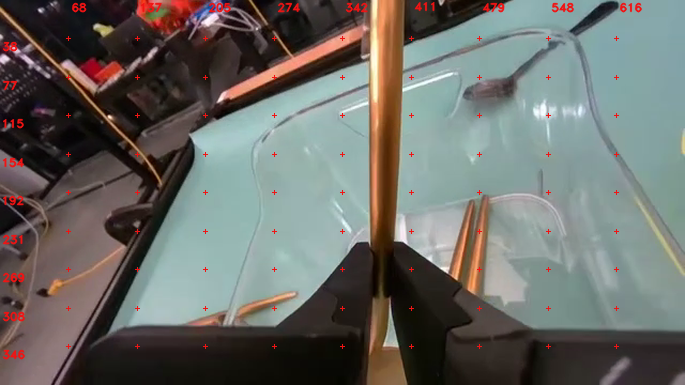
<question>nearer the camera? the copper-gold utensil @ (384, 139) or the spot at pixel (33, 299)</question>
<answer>The copper-gold utensil @ (384, 139), it seems.</answer>
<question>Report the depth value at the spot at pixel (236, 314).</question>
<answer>It's about 27.1 cm away.</answer>
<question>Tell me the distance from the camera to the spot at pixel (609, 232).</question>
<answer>The depth is 18.6 cm.</answer>
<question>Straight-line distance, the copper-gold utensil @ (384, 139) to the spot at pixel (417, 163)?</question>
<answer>About 21.4 cm.</answer>
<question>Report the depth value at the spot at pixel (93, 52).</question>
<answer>It's roughly 226.2 cm from the lens.</answer>
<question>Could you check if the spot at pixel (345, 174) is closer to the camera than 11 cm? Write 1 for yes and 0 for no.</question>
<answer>0</answer>
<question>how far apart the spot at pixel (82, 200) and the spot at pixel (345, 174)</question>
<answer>It comes to 401.0 cm.</answer>
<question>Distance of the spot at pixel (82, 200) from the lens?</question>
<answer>334.5 cm, roughly.</answer>
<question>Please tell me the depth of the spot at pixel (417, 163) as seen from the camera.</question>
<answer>Roughly 28.7 cm from the viewpoint.</answer>
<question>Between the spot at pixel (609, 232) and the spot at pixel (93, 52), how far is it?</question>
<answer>291.7 cm</answer>
